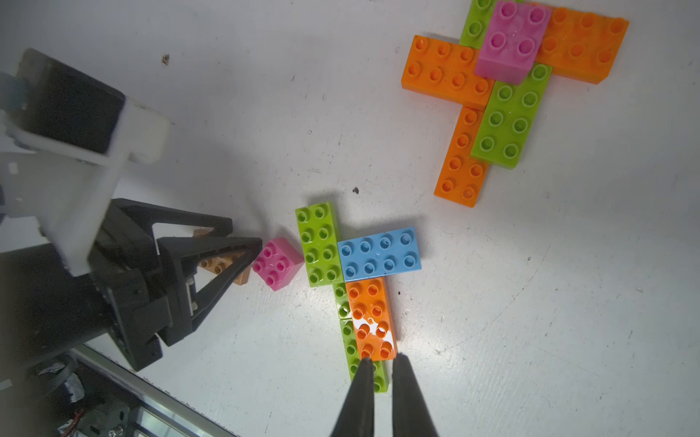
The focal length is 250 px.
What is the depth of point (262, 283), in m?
0.23
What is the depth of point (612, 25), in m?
0.15
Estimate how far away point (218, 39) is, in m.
0.22
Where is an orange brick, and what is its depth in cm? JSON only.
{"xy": [372, 317], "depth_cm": 19.6}
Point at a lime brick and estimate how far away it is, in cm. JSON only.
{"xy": [318, 246], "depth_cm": 20.3}
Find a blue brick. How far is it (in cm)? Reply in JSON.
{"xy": [378, 254], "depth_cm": 19.0}
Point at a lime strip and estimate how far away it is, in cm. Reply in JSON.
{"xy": [348, 339], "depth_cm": 20.9}
